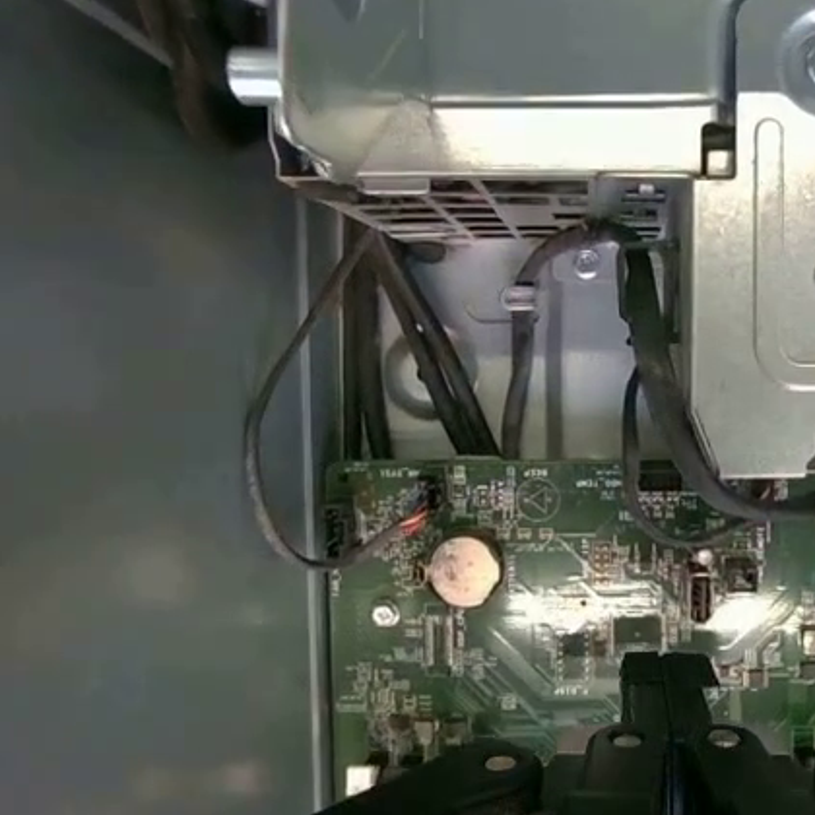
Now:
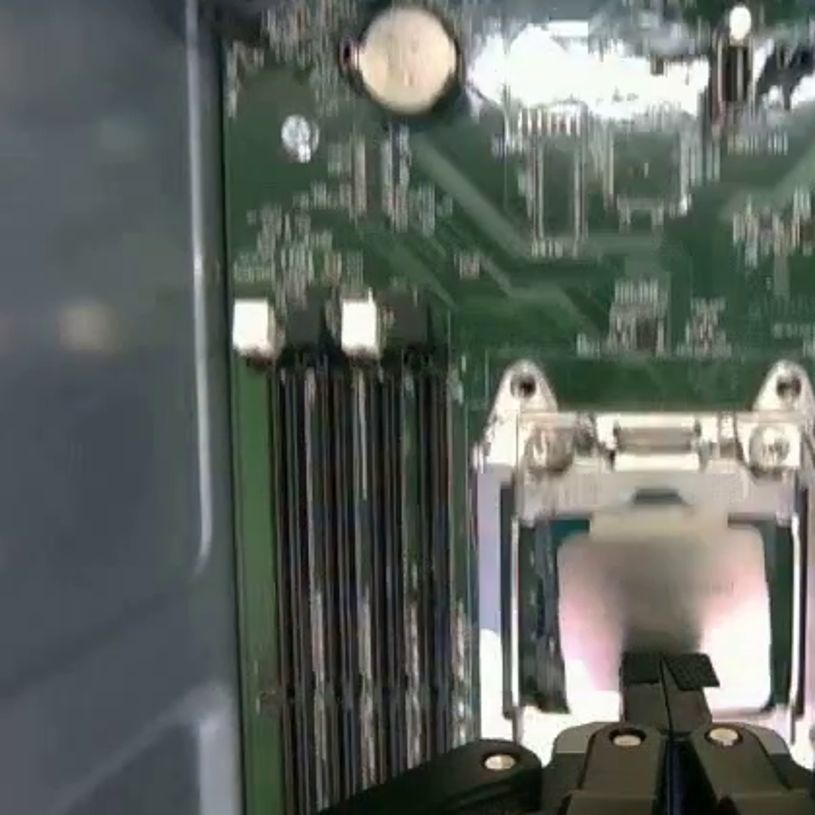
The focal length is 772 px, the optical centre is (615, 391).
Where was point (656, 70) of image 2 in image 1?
[645, 569]
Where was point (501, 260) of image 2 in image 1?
[532, 699]
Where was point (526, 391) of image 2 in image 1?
hidden
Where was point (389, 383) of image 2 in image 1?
hidden
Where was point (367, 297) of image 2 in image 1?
[434, 721]
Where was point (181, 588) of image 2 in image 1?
out of view
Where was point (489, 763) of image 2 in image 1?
on the gripper
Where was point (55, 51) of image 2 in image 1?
[245, 674]
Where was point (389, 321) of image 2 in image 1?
hidden
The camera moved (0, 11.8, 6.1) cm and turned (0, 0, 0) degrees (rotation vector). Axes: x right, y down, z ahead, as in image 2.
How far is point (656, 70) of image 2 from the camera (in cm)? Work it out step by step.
Match in image 1: (645, 569)
Lens distortion: small
Without the rotation = (645, 569) rotated by (0, 0, 0) degrees = (645, 569)
Parallax in y = 569 - 70 = 499 px
Pixels from centre = 569 - 391 = 178 px
Depth = (focal length · move down - pixels from centre · move ahead) / parallax = (772 · 11.8 - 178 · 6.1) / 499 = (9109.6 - 1085.8) / 499 = 8023.8 / 499 = 16.1 cm
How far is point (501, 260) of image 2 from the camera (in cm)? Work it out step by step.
Match in image 1: (532, 699)
Lens distortion: small
Without the rotation = (532, 699) rotated by (0, 0, 0) degrees = (532, 699)
Parallax in y = 699 - 260 = 439 px
Pixels from centre = 699 - 391 = 308 px
Depth = (focal length · move down - pixels from centre · move ahead) / parallax = (772 · 11.8 - 308 · 6.1) / 439 = (9109.6 - 1878.8) / 439 = 7230.8 / 439 = 16.5 cm
